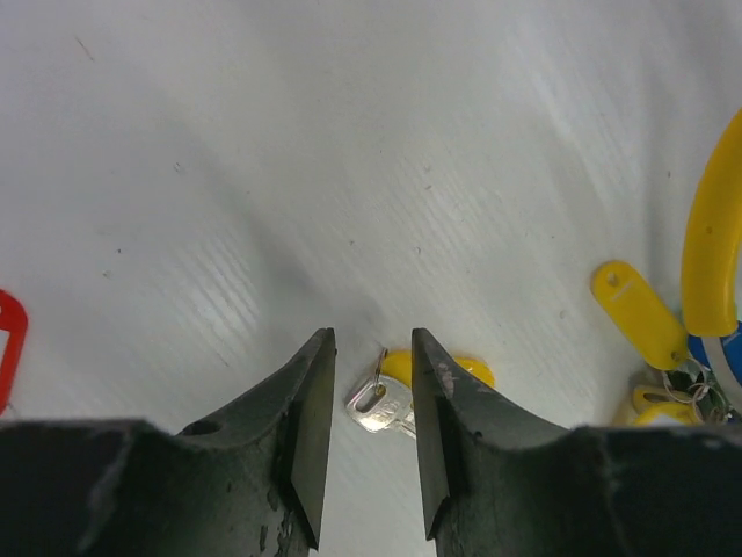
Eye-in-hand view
how far left or right do the fingers have to go to be in line with the yellow oblong tag at pixel 624,295
=> 10.0 centimeters right, roughly.
The red-tagged key: nearer than 30 centimeters to the end effector's fingertips? Write 1 for yes and 0 for no.
=> 1
Along the approach vector, what's the offset from the TCP to the yellow oblong tag at pixel 624,295?
=> Around 2.7 centimeters to go.
